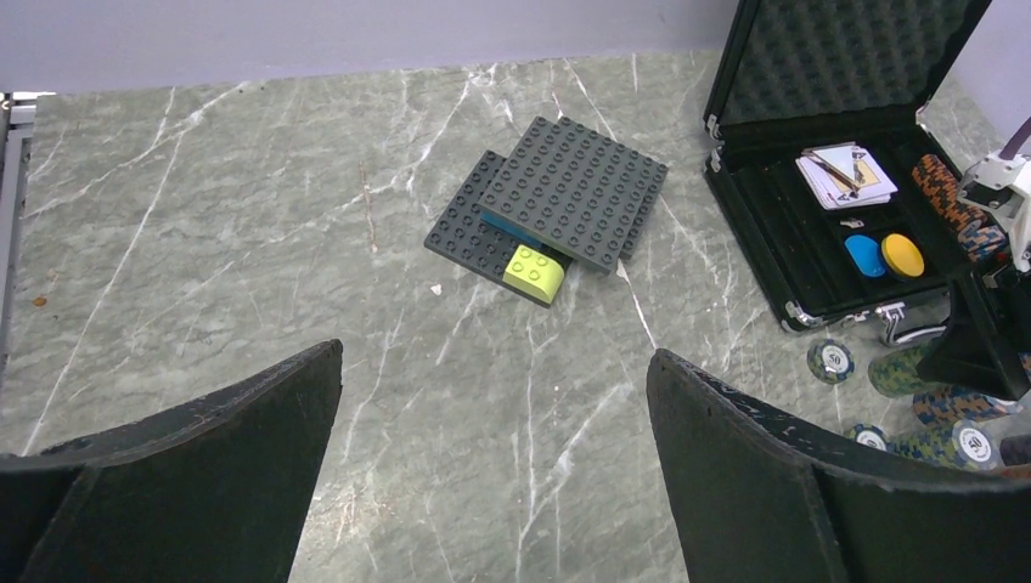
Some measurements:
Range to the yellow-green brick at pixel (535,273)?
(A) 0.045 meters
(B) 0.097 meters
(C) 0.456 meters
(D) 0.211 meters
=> C
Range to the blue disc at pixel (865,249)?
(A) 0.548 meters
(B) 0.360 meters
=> A
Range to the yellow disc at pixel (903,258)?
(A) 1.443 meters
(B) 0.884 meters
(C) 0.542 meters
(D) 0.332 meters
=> C
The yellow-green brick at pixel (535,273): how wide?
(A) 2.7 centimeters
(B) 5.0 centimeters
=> B
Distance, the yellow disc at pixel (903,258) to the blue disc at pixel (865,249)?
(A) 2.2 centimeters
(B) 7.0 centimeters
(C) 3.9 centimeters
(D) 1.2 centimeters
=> C
